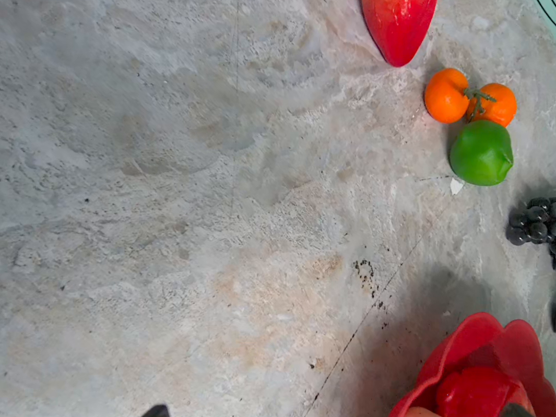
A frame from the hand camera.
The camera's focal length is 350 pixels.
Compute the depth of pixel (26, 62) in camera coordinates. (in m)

The camera is 0.171 metres from pixel (26, 62).

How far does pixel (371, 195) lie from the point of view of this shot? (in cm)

Depth: 26.2 centimetres.

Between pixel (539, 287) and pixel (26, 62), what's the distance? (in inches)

I'd say 19.8 inches.

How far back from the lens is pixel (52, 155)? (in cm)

Around 17.3 centimetres.

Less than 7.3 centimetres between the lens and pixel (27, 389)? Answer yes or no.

No

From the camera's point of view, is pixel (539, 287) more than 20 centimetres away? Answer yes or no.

Yes

